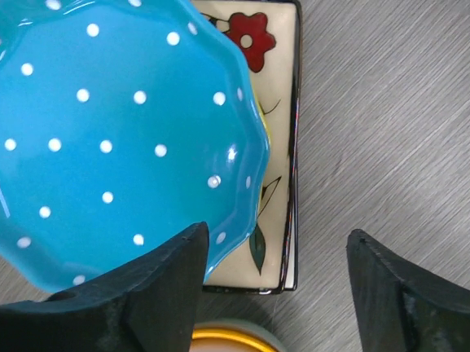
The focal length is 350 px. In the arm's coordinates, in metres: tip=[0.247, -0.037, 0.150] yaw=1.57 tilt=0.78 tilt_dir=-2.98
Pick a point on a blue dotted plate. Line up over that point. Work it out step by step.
Blue dotted plate: pixel (90, 138)
Going straight down, the gripper lands at: (306, 197)
Offset right in the picture ≈ -0.127 m
Offset up in the picture ≈ 0.043 m
Picture right, in the arm's axes = (cos(yaw), sin(yaw)) = (cos(1.57), sin(1.57)) = (0.001, 1.000)
Picture up, in the arm's axes = (-sin(yaw), cos(yaw)) = (-1.000, 0.001)
Move = offset right × picture right + offset up × picture up = -0.127 × (0.001, 1.000) + 0.043 × (-1.000, 0.001) = (-0.043, -0.127) m
Goal = tip + move = (0.247, -0.037) + (-0.043, -0.127) = (0.204, -0.164) m
Distance to move = √((-0.043)² + (-0.127)²) = 0.134 m
Lined up already (within 0.02 m)? 0.134 ≥ 0.02, so no
